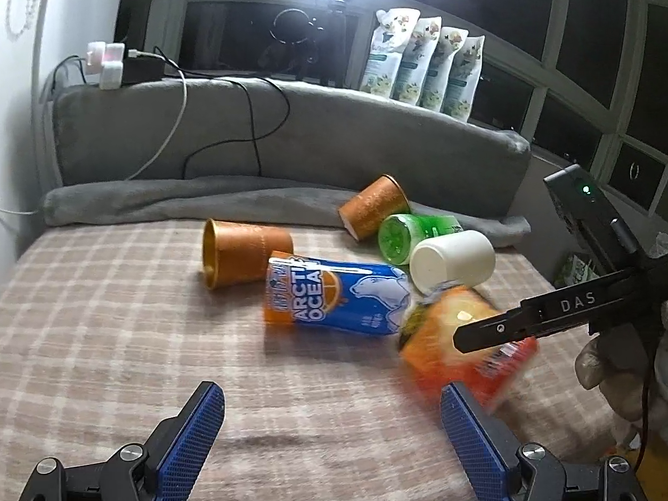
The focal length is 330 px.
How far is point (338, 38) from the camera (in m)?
0.417
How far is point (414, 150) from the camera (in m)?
0.477
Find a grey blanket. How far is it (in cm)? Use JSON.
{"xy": [239, 199], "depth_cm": 43.1}
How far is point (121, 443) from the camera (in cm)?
17.4
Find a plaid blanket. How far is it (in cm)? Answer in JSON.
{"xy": [331, 475], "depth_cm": 19.3}
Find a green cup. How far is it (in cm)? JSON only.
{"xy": [402, 230], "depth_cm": 39.4}
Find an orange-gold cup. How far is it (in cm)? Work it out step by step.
Position in the image: (236, 252)
Opposite edges: (243, 283), (250, 224)
Size in pixels = √((250 - 243)² + (283 - 224)²) = 59 px
Physical size ≈ 5.7 cm
Distance = focal length · physical size / size in pixels = 330 · 5.7 / 59 = 31.9 cm
